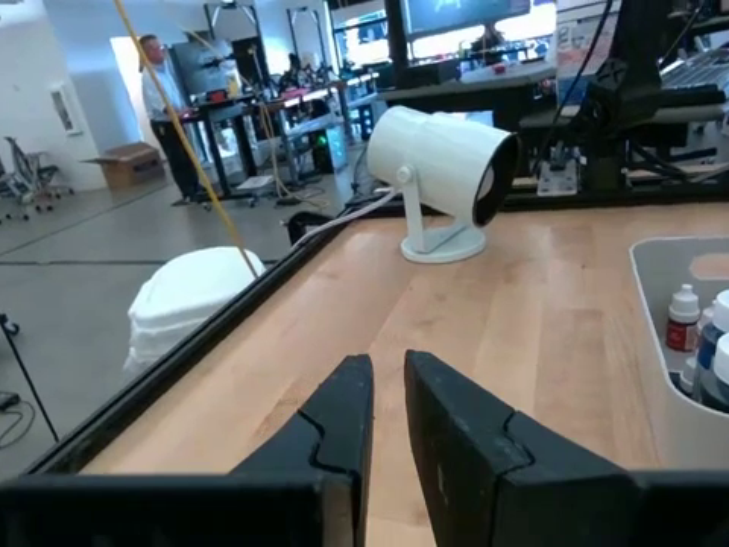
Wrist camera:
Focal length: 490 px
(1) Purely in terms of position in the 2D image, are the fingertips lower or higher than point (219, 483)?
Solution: higher
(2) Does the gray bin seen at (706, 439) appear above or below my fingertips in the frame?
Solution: below
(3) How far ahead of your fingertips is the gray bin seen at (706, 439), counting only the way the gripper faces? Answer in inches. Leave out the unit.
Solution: 3.0
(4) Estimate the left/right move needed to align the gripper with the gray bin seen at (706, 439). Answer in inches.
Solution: right by 5.8
